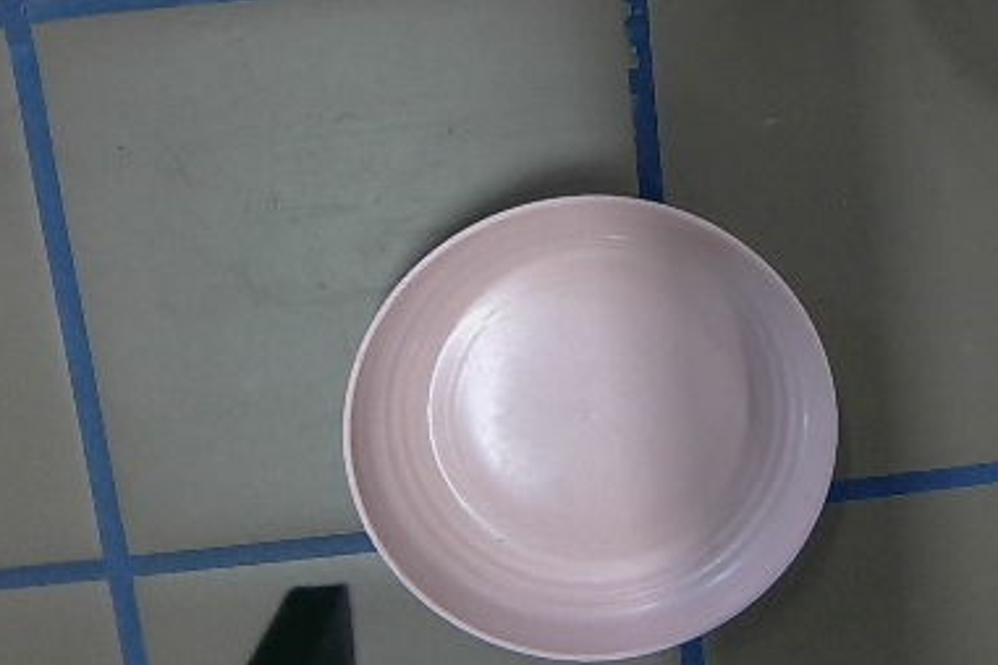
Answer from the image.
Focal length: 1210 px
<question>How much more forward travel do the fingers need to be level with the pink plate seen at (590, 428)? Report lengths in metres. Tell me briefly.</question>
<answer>That'd be 0.354 m.</answer>
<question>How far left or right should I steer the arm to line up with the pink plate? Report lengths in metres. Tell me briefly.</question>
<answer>0.027 m to the left.</answer>
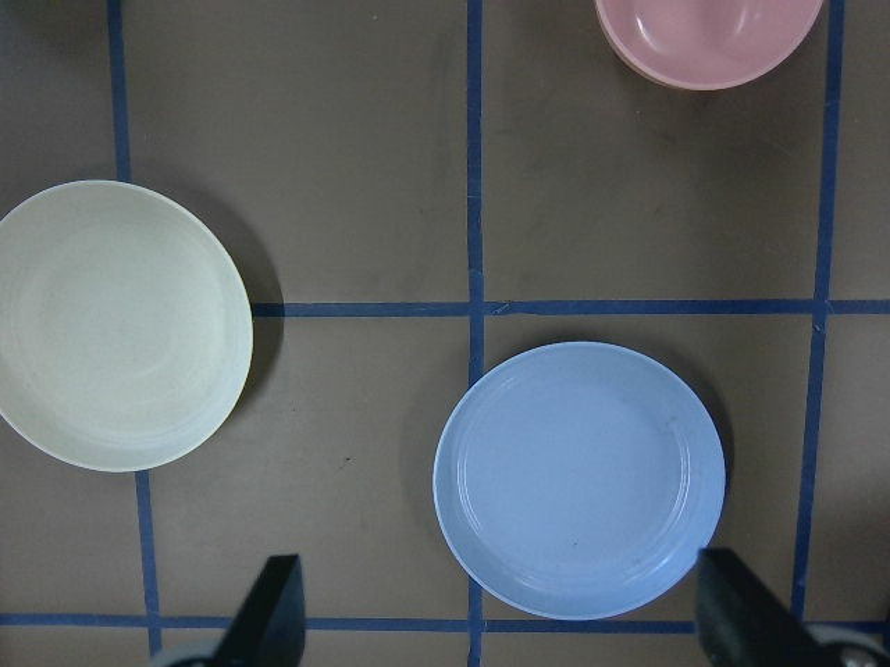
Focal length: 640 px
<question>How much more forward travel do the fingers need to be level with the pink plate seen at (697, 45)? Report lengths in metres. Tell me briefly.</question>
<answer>That'd be 0.280 m.</answer>
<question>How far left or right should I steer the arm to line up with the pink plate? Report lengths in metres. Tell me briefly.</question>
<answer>0.150 m to the right.</answer>
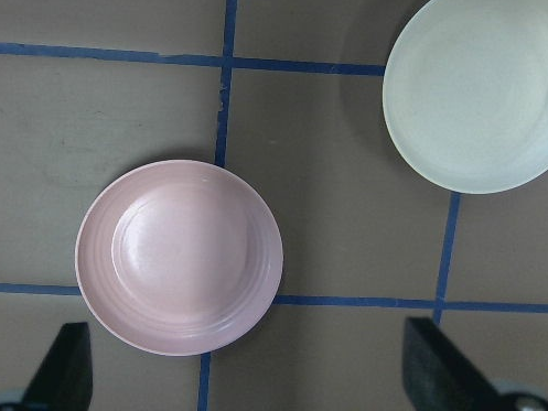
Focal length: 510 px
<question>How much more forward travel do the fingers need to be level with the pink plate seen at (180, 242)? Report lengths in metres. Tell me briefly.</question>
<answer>That'd be 0.353 m.</answer>
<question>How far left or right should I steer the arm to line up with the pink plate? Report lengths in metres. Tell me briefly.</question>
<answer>0.037 m to the left.</answer>
